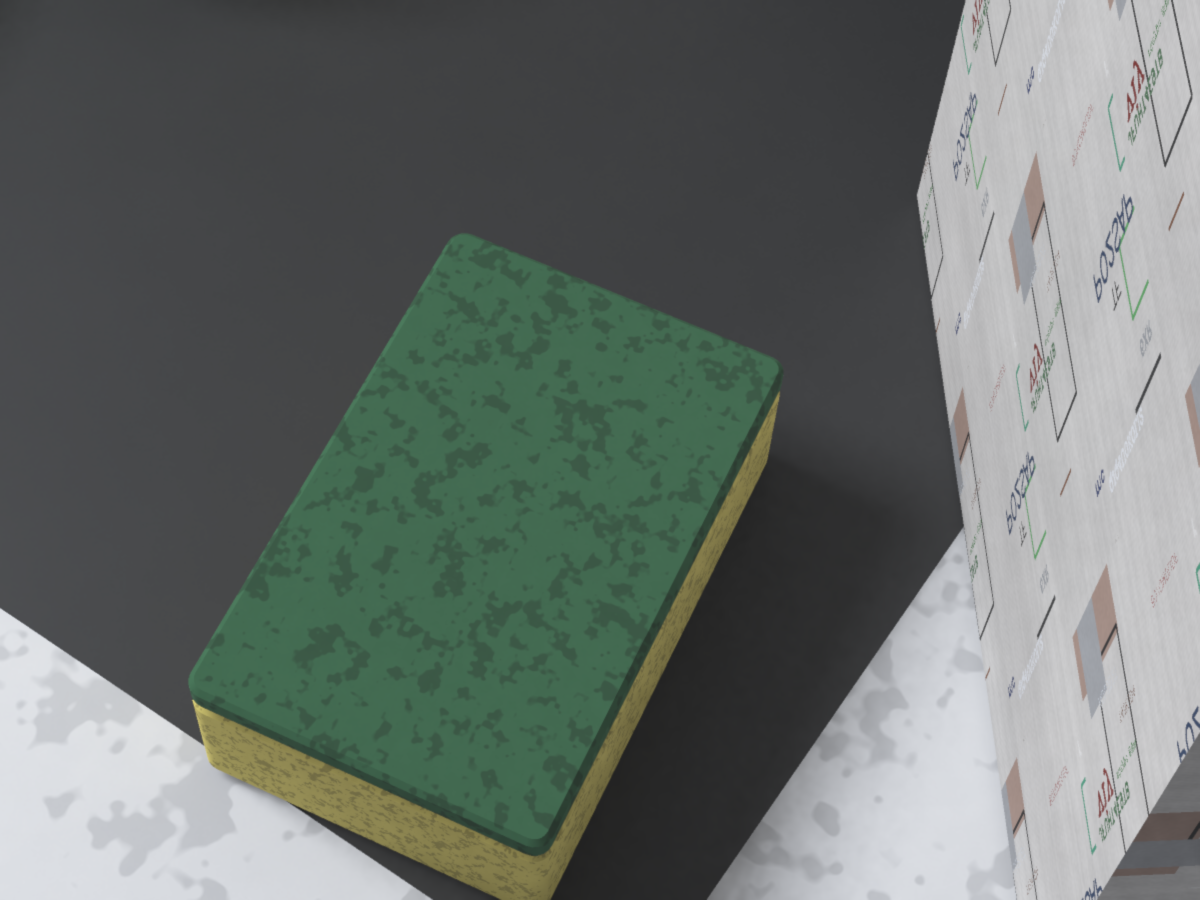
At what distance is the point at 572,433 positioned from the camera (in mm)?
450

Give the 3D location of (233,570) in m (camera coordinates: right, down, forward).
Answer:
(-0.068, 0.022, 0.473)

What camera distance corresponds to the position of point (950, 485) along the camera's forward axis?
0.487 m

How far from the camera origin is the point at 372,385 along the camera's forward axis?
453 millimetres

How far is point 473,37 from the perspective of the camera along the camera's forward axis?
53.6 centimetres

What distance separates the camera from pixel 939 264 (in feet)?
1.631

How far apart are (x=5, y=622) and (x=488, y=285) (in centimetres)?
10.8

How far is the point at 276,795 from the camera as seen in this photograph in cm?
44.9

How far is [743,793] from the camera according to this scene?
45.5 centimetres

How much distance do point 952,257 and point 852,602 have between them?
0.225 feet

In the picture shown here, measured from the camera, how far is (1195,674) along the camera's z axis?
33.3cm

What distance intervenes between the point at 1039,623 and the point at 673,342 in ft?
0.280

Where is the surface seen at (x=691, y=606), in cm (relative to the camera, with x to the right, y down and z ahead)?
(1.7, 2.9, 46.5)

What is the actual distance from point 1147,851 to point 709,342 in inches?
5.21

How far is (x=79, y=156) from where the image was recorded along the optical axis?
51.7 centimetres

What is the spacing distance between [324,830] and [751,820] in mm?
76

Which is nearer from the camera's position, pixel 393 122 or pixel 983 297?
pixel 983 297

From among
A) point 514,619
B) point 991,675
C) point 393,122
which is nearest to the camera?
point 514,619

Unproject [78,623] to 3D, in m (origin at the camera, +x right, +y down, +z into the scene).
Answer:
(-0.095, 0.032, 0.466)

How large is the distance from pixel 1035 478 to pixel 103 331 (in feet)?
0.614

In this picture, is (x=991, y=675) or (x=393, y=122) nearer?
(x=991, y=675)

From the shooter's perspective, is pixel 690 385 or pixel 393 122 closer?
pixel 690 385

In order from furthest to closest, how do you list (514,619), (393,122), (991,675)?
(393,122), (991,675), (514,619)
